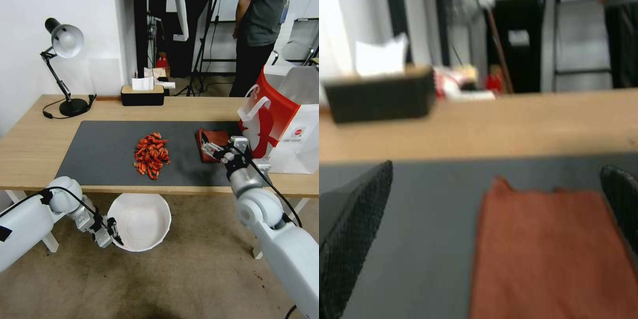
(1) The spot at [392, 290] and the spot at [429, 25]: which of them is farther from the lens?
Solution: The spot at [429, 25]
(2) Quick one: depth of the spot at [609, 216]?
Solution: Around 318 millimetres
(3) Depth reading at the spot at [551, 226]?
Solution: Around 323 millimetres
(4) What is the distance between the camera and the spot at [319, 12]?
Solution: Around 858 millimetres
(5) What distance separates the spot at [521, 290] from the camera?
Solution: Around 268 millimetres
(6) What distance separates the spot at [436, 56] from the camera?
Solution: Around 1004 millimetres
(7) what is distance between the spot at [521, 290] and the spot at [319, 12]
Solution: Around 966 millimetres
